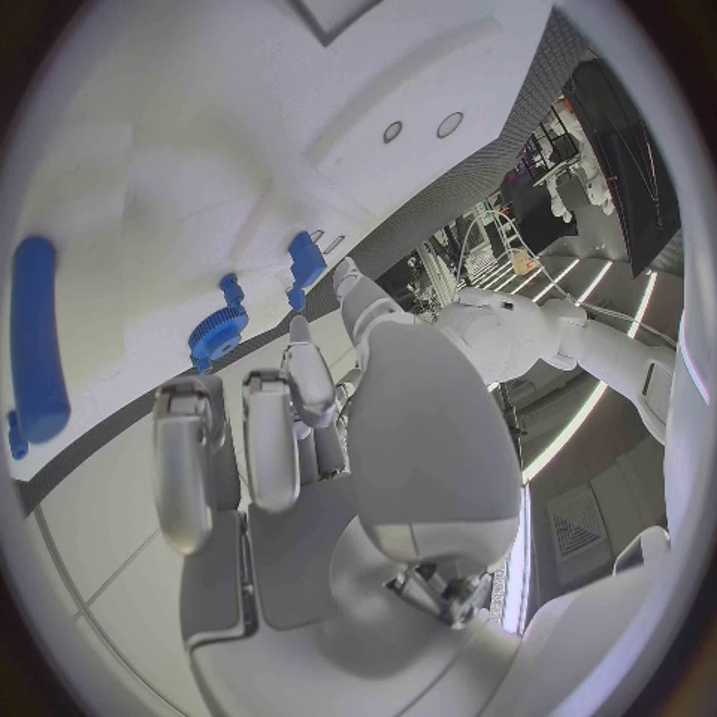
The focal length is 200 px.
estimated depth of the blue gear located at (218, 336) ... 16.2 centimeters.
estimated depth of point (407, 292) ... 180.0 centimeters.
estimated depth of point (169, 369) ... 16.1 centimeters.
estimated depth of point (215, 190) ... 6.2 centimeters.
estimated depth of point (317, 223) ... 13.2 centimeters.
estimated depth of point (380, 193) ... 14.3 centimeters.
